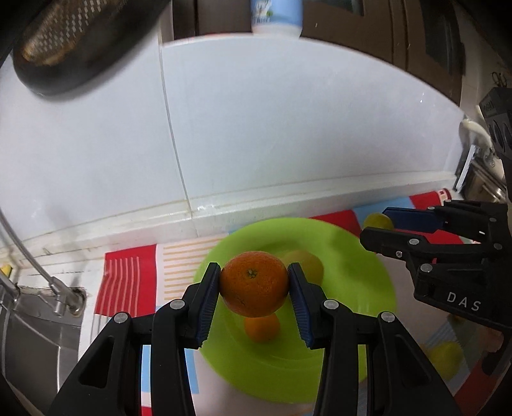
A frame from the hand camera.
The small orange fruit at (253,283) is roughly 37 mm across.
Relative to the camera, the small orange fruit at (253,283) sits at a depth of 94 mm.
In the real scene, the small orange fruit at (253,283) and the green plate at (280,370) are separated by 106 mm, point to point.
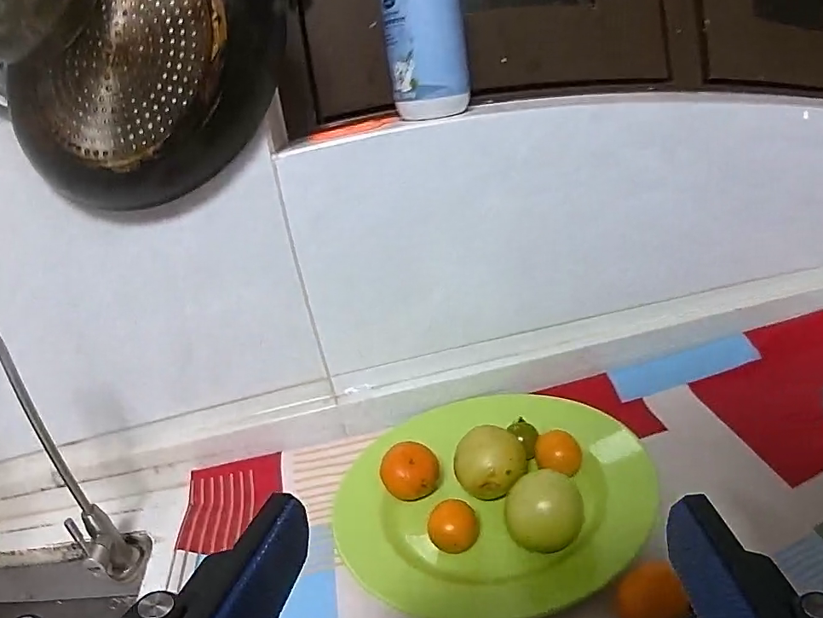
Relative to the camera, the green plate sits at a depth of 284 mm.
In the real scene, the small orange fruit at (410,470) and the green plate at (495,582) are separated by 100 mm, point to point.
